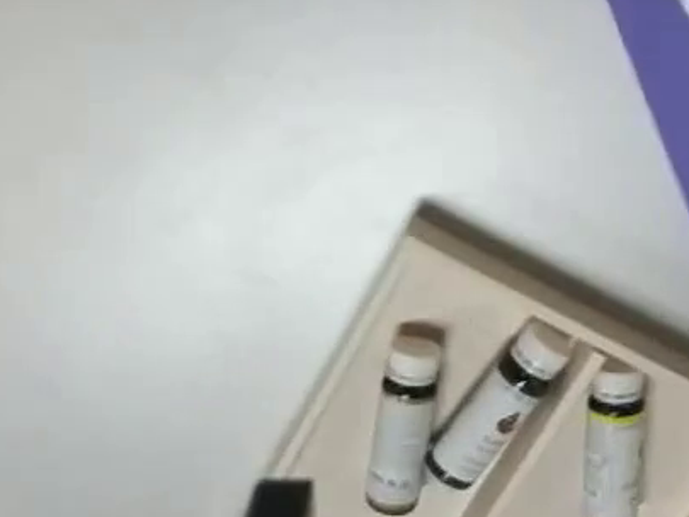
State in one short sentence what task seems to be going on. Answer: It looks like small bottles are being sorted into or picked from a divided tray.
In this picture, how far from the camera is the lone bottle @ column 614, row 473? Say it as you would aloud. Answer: Twenty-one inches
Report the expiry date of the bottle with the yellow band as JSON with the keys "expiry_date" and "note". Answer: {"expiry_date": null, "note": "The photo doesn't show when it expires, so I can't tell."}
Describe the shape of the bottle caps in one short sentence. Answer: The caps are short, round cylinders.
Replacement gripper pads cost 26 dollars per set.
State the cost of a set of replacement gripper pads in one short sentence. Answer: A set of replacement gripper pads costs 26 dollars.
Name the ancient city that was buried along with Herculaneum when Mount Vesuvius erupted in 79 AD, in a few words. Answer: Pompeii
